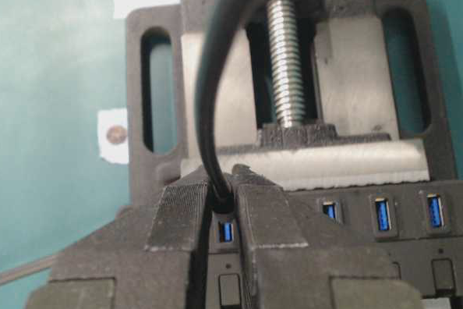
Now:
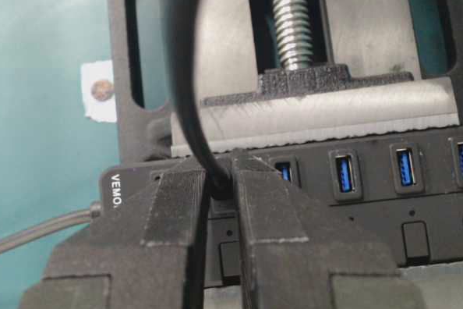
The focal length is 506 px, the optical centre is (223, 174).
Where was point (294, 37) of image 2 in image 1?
[289, 99]
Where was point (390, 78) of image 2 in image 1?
[371, 137]
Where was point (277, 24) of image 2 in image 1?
[274, 87]
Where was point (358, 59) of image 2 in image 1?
[344, 120]
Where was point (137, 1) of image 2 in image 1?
[151, 58]
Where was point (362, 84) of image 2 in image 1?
[347, 141]
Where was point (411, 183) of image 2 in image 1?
[387, 229]
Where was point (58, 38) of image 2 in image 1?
[78, 87]
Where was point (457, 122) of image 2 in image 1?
[428, 178]
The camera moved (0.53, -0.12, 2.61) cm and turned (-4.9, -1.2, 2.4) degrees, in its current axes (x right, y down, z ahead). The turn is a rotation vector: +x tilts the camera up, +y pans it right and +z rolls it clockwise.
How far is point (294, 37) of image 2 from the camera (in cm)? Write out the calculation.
In image 1: (289, 99)
Lens distortion: small
Without the rotation = (289, 99) rotated by (4.9, 1.2, -2.4) degrees = (297, 51)
Disparity in y = 51 - 37 = 14 px
Pixels from centre = 51 - 174 = -123 px
Depth = (focal length * move down - pixels from centre * move ahead) / disparity = (506 * (-0.12) - (-123) * 2.61) / 14 = (-60.72 - (-321.03)) / 14 = 260.31 / 14 = 18.6 cm
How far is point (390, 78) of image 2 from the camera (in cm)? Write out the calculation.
In image 1: (371, 137)
Lens distortion: small
Without the rotation = (371, 137) rotated by (4.9, 1.2, -2.4) degrees = (382, 86)
Disparity in x = 382 - 390 = -8 px, too small to triangulate
Depth ≈ 18.2 cm
